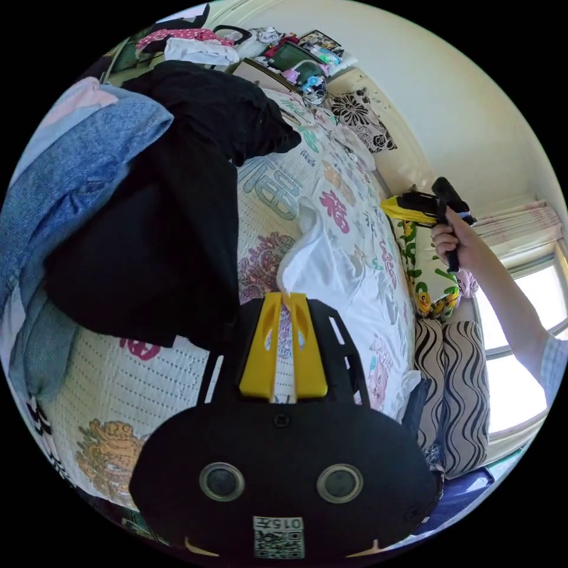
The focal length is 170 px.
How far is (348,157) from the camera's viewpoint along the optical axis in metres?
0.789

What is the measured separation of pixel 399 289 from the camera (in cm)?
74.0

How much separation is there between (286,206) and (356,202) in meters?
0.436

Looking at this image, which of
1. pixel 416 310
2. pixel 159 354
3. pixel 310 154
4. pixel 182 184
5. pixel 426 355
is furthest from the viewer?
pixel 416 310

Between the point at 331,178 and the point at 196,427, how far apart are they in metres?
0.610

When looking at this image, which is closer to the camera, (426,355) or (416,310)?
(426,355)

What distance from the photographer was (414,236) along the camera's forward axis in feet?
3.169

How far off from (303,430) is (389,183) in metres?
2.139

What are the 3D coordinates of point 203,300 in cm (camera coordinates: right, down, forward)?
(-7.3, 0.9, 13.4)

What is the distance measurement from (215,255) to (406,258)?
4.249 ft

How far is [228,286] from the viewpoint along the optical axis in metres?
0.141

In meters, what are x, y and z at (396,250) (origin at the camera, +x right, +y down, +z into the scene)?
(0.709, -0.260, 0.929)

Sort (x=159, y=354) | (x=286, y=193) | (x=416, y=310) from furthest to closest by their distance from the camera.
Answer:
(x=416, y=310), (x=286, y=193), (x=159, y=354)

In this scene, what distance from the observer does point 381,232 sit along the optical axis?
2.322 feet

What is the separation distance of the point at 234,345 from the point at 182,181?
12.5cm

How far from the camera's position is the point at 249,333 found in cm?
8.6

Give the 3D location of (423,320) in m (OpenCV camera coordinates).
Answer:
(1.017, 0.222, 0.991)

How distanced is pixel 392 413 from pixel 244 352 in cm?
72.6

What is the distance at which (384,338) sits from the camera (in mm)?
450

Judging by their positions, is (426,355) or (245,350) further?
(426,355)

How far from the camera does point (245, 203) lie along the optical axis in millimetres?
213

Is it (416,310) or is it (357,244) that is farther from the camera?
(416,310)

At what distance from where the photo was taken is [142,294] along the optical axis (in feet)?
0.321
